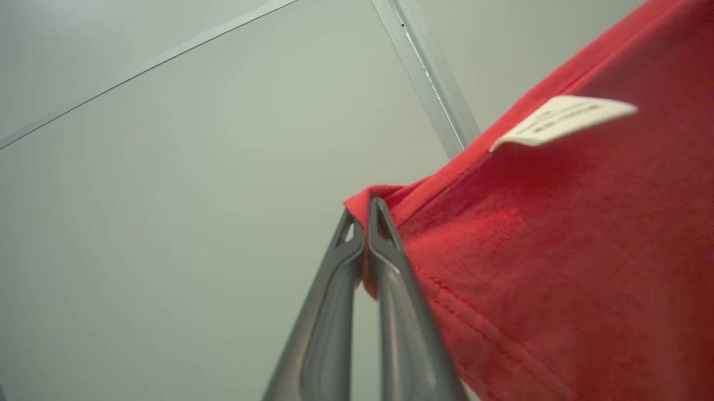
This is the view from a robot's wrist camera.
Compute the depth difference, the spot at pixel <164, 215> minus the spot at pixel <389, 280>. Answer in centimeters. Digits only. 44.7
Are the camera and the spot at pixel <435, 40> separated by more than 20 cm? yes
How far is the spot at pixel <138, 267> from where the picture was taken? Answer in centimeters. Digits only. 50.0
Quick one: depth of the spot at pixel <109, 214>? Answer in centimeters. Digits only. 49.3
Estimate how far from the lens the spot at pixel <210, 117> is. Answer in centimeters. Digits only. 53.4
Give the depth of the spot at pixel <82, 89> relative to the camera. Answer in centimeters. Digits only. 48.7
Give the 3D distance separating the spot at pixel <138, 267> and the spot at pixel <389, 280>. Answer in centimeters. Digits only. 61.6
